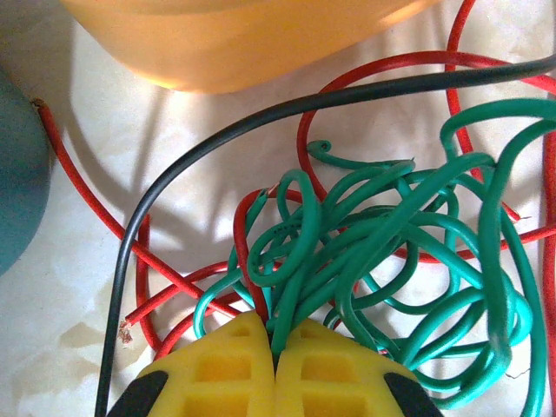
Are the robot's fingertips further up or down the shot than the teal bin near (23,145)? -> down
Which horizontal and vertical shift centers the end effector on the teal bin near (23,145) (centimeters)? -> 6.6 to the left; 4.8 up
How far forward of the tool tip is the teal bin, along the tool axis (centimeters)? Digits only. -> 1.8
